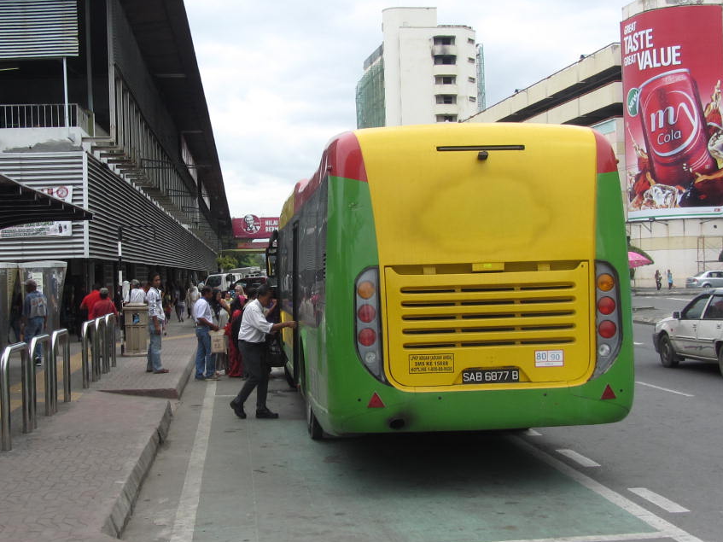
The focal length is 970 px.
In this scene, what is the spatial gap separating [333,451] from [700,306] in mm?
9513

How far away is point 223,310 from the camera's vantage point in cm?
2513

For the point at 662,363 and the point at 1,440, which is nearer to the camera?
the point at 1,440

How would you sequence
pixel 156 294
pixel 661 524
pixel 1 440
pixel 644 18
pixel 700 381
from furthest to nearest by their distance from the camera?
pixel 644 18 > pixel 156 294 > pixel 700 381 > pixel 1 440 > pixel 661 524

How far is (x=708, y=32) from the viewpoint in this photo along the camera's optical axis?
2811 inches

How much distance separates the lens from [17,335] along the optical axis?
67.2ft

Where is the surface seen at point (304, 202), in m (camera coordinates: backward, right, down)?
(-11.05, -0.65, -0.77)

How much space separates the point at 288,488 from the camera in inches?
330

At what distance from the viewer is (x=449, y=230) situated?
7.71 m

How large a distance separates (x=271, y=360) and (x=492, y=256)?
22.9 feet

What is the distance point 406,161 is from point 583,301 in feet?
5.89

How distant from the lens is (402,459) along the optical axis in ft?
30.9

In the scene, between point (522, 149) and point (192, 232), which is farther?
point (192, 232)

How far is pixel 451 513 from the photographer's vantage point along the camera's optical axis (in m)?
7.33

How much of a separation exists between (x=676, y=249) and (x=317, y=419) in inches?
2698

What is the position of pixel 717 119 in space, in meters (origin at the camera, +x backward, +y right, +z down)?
(-72.00, 25.70, -10.93)

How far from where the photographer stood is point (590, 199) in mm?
7921

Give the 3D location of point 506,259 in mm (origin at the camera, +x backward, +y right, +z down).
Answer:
(-7734, 1136, -93)

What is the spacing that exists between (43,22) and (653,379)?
16.9 metres

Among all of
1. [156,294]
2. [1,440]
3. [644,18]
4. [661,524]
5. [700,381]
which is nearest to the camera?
[661,524]

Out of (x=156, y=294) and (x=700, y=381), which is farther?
(x=156, y=294)

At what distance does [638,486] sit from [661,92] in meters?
68.9

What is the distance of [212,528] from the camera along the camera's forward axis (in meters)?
7.06
